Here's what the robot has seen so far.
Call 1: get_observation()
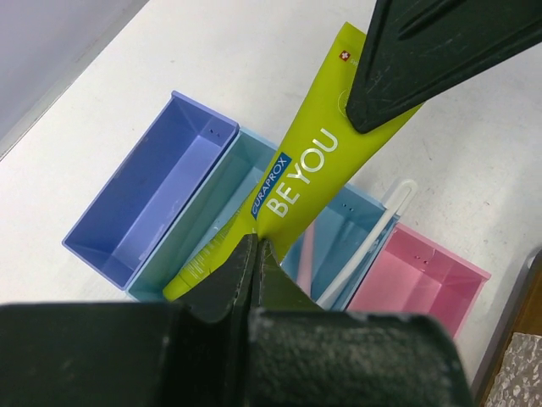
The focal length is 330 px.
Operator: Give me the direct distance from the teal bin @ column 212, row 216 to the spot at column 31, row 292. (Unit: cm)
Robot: About 20.6 cm.
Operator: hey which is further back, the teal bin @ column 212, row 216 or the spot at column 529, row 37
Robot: The teal bin @ column 212, row 216.
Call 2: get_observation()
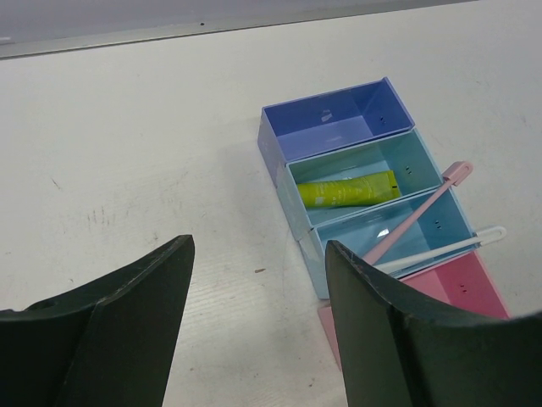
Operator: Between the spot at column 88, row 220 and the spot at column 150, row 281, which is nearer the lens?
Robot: The spot at column 150, row 281.
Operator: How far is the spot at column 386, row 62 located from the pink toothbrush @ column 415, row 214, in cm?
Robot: About 28.1 cm.
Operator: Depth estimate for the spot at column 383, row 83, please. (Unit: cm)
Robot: About 40.9 cm.
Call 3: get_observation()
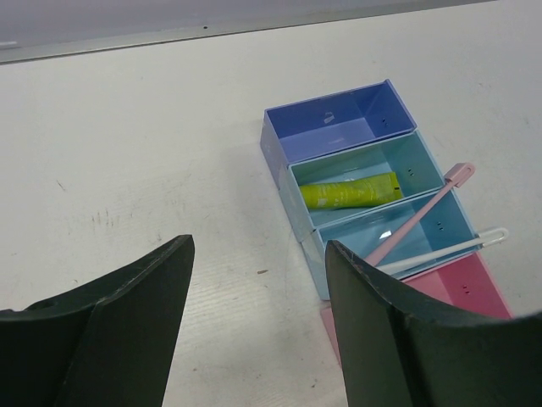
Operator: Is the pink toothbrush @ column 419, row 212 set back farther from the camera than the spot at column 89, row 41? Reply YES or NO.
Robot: NO.
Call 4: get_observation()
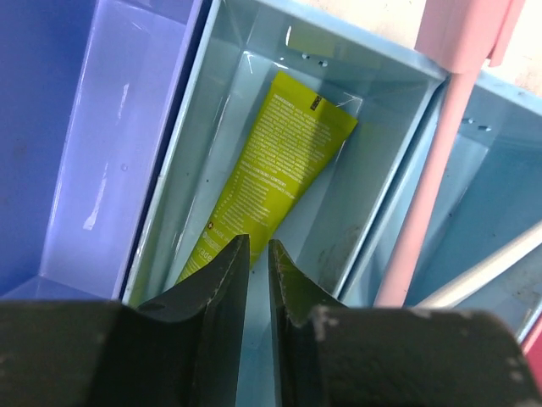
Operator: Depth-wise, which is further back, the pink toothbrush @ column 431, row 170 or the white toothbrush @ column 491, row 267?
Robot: The white toothbrush.
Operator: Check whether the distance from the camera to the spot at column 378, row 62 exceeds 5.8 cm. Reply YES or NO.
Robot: YES.
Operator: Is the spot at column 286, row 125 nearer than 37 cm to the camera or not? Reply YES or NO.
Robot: YES.
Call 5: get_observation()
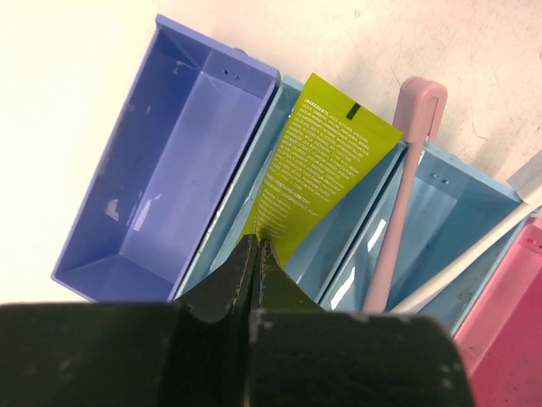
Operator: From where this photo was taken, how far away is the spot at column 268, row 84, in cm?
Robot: About 19.5 cm.
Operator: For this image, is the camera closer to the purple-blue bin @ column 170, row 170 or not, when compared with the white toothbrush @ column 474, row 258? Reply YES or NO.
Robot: NO.
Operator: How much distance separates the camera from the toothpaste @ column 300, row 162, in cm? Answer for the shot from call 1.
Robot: About 13.7 cm.
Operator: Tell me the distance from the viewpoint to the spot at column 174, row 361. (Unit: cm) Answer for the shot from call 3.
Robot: About 34.1 cm.
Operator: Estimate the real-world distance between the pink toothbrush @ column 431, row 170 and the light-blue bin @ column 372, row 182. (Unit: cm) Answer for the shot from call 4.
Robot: About 2.0 cm.
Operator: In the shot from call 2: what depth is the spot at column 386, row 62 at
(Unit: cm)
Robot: About 51.8 cm.
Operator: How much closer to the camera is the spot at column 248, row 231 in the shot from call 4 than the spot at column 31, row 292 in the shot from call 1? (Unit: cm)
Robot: 17.9 cm.
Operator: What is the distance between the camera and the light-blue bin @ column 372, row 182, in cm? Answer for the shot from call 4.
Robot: About 12.3 cm.
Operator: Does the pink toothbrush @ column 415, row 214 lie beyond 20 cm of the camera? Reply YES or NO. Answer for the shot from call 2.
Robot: YES.
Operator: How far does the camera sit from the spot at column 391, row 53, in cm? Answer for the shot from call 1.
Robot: About 11.8 cm.
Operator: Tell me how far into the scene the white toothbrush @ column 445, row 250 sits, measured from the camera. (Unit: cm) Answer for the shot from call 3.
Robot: About 35.2 cm.
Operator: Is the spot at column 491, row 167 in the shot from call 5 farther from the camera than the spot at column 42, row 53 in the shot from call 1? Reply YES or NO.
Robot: NO.
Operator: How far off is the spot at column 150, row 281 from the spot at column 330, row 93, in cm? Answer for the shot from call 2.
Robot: About 34.8 cm.
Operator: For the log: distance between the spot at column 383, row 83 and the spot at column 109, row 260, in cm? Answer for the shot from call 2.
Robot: About 38.3 cm.
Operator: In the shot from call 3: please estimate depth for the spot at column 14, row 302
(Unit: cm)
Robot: About 33.9 cm.
